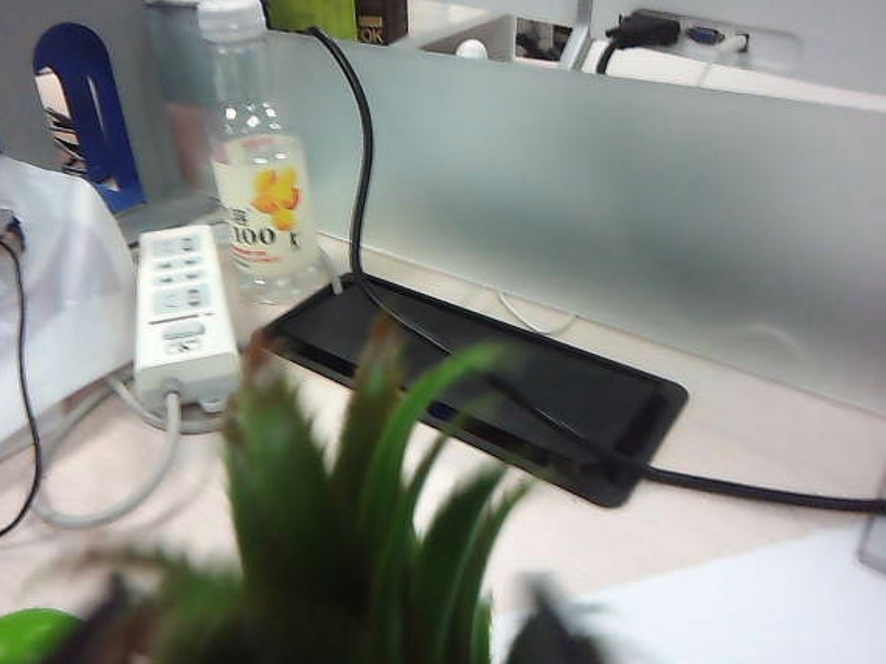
The left/right displacement of the black tablet @ 517,380 relative to the tool tip is 8 centimeters right.
Counting only the direction the gripper points, the black tablet @ 517,380 is ahead of the jaw tips by 28 centimeters.
